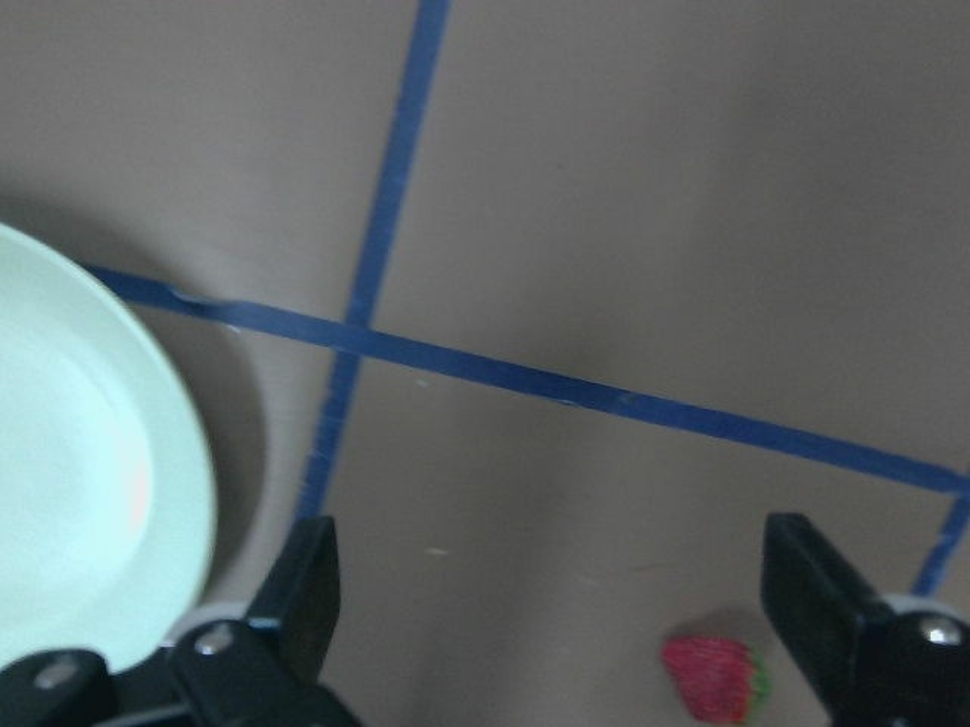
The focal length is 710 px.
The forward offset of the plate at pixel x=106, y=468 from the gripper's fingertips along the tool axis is 8.6 centimetres.
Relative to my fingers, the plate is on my left.
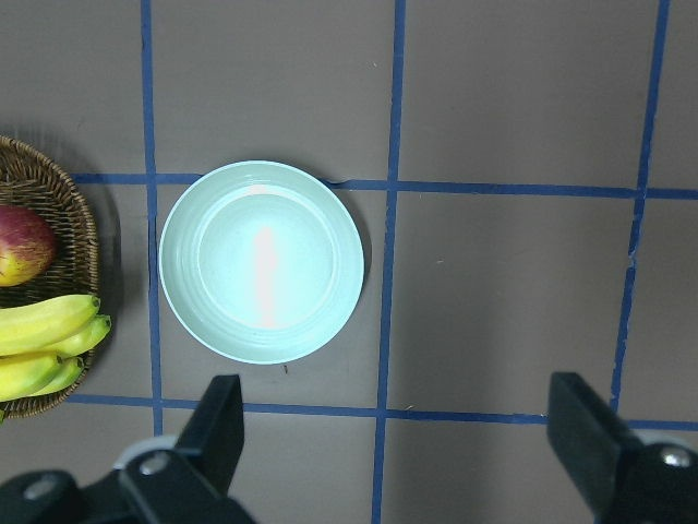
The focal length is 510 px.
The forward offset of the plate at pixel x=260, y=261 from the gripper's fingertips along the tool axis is 34.9 centimetres.
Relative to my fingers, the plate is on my left.
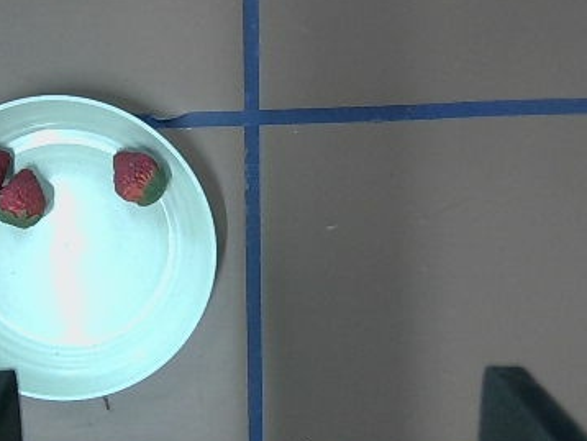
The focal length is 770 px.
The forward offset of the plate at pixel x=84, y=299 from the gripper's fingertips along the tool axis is 33.7 centimetres.
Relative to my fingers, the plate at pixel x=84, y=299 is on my left.
